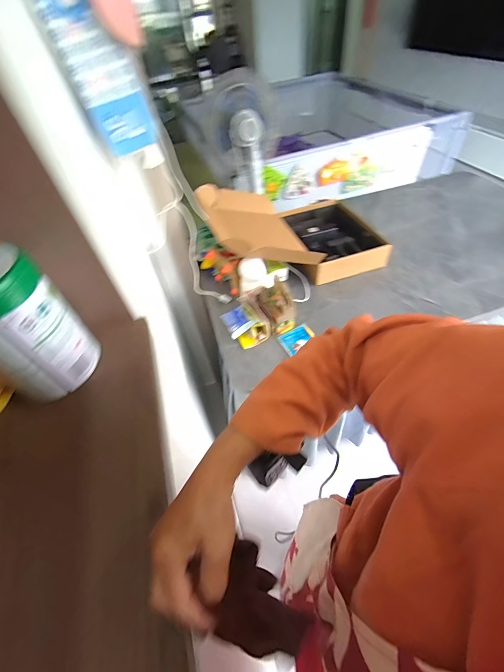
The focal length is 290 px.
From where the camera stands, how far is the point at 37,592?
305 mm

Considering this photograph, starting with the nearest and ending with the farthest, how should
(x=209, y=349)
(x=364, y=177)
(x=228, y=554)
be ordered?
(x=228, y=554) → (x=209, y=349) → (x=364, y=177)

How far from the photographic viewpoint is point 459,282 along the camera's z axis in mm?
962

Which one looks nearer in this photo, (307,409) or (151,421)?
(307,409)

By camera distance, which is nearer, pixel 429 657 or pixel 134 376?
pixel 429 657

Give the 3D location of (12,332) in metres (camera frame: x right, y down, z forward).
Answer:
(-0.292, -0.004, 0.360)

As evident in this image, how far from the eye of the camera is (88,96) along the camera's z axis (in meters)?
0.507

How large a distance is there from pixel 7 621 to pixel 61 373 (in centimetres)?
27.0

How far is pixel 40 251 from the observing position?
0.460m

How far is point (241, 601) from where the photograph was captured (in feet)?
0.782

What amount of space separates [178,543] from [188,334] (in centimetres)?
111.9

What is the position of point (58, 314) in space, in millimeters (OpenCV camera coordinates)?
(-272, -30, 415)

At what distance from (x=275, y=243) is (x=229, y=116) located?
1007 millimetres

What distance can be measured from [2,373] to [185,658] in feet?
1.342

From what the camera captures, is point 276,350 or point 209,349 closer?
point 276,350

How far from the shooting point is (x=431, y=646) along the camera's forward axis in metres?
0.141

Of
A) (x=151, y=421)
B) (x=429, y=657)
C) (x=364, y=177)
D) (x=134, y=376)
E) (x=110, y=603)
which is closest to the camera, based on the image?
(x=429, y=657)

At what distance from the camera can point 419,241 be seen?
110.6 cm

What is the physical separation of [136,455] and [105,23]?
628mm

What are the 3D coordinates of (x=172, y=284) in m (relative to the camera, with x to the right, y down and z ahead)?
(-0.300, -0.195, 1.112)

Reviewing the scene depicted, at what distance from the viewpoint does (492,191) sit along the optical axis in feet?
4.164

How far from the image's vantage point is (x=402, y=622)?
157 millimetres

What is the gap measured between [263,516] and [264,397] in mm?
1108
